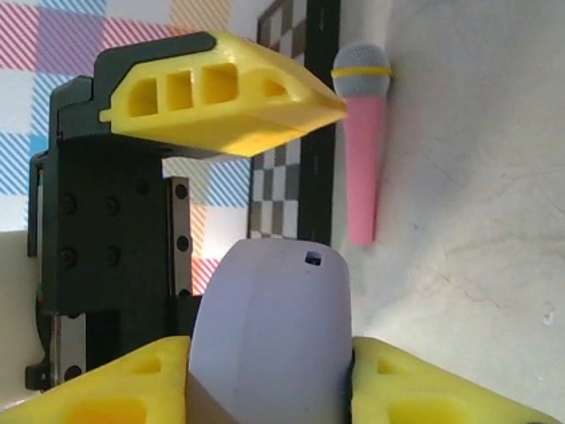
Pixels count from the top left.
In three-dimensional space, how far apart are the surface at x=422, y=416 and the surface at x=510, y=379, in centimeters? 29.1 centimeters
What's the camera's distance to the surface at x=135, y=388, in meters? 0.074 meters
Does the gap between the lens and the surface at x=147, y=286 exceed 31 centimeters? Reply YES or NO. NO
